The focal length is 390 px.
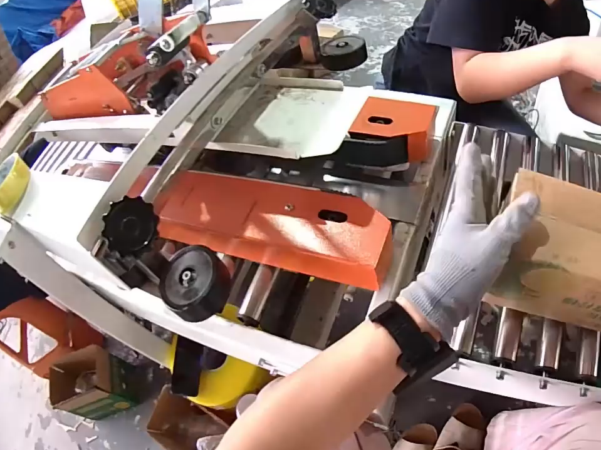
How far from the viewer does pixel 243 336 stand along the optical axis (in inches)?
19.05

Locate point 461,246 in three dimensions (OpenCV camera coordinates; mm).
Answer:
(127, 16, 286)

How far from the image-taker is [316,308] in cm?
60.6

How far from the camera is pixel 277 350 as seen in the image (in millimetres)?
470

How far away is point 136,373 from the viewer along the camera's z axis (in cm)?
108.9

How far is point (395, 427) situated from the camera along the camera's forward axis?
801 millimetres

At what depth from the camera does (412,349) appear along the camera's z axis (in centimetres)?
28.0

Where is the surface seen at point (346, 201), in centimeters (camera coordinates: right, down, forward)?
(5.6, -2.9, 47.3)

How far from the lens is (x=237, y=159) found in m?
0.658

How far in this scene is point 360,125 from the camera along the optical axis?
0.544 metres

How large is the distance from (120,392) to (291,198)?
91.4cm

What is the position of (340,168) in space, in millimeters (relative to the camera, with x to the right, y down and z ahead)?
(64, -95, 638)

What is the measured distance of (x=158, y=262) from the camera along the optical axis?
0.421 metres
